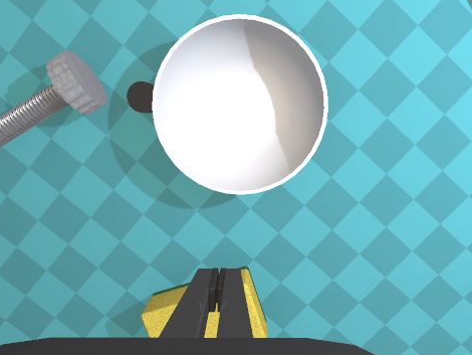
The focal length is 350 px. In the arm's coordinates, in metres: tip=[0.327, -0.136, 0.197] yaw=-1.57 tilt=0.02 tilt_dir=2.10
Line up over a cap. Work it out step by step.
Cap: pixel (141, 97)
Going straight down, the gripper lands at: (238, 186)
Offset right in the image ≈ -0.080 m
Offset up in the image ≈ 0.077 m
Image right, in the arm's axes = (cos(yaw), sin(yaw)) = (cos(-1.57), sin(-1.57)) = (0.001, -1.000)
Image up, in the arm's axes = (-sin(yaw), cos(yaw)) = (1.000, 0.001)
Move = offset right · image right + offset up · image up = -0.080 · (0.001, -1.000) + 0.077 · (1.000, 0.001) = (0.077, 0.080) m
New position = tip + move = (0.327, -0.136) + (0.077, 0.080) = (0.404, -0.056) m
Distance to move = √(0.077² + 0.080²) = 0.111 m
Lined up before moving (within 0.02 m)? 0.111 ≥ 0.02, so no
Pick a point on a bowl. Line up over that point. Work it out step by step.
Bowl: pixel (240, 104)
Going straight down, the gripper lands at: (238, 186)
Offset right in the image ≈ 0.001 m
Offset up in the image ≈ 0.073 m
Image right, in the arm's axes = (cos(yaw), sin(yaw)) = (cos(-1.57), sin(-1.57)) = (0.001, -1.000)
Image up, in the arm's axes = (-sin(yaw), cos(yaw)) = (1.000, 0.001)
Move = offset right · image right + offset up · image up = 0.001 · (0.001, -1.000) + 0.073 · (1.000, 0.001) = (0.073, -0.001) m
New position = tip + move = (0.327, -0.136) + (0.073, -0.001) = (0.400, -0.137) m
Distance to move = √(0.073² + (-0.001)²) = 0.073 m
Lined up before moving (within 0.02 m)? 0.073 ≥ 0.02, so no
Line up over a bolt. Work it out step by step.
Bolt: pixel (47, 102)
Going straight down, the gripper lands at: (238, 186)
Offset right in the image ≈ -0.149 m
Offset up in the image ≈ 0.072 m
Image right, in the arm's axes = (cos(yaw), sin(yaw)) = (cos(-1.57), sin(-1.57)) = (0.001, -1.000)
Image up, in the arm's axes = (-sin(yaw), cos(yaw)) = (1.000, 0.001)
Move = offset right · image right + offset up · image up = -0.149 · (0.001, -1.000) + 0.072 · (1.000, 0.001) = (0.072, 0.149) m
New position = tip + move = (0.327, -0.136) + (0.072, 0.149) = (0.399, 0.013) m
Distance to move = √(0.072² + 0.149²) = 0.165 m
Lined up before moving (within 0.02 m)? 0.165 ≥ 0.02, so no
